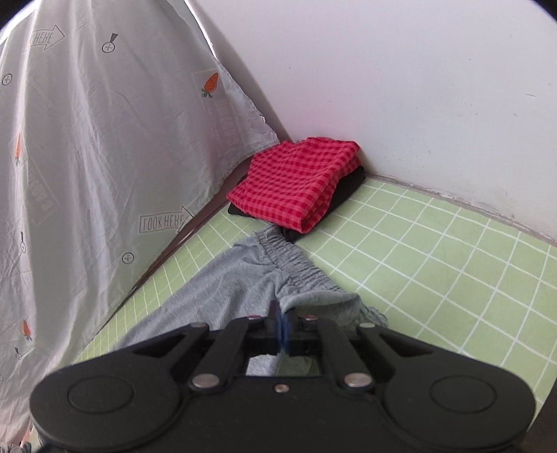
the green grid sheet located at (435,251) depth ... 0.29 meters
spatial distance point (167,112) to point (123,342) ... 0.51 meters
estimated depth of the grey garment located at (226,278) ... 0.40 meters
